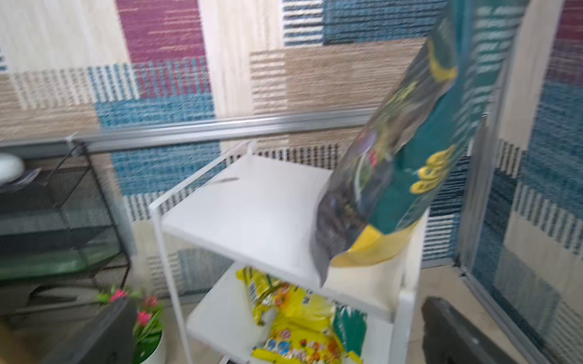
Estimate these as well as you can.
> Need depth of the point at (68, 213) from the camera. Reply in plain English.
Somewhere near 0.616 metres.
> Is it the case that the bag located at (403, 176) is closer to the camera than the shelf located at (250, 214)? Write 1 for yes and 0 for no.
1
> Guess how far the point at (6, 12) is from the lens. Reply in plain English.
It's roughly 0.438 metres from the lens.
> Which is at less depth: the point at (384, 146) or the point at (319, 254)? Reply in plain English.
I'd say the point at (384, 146).
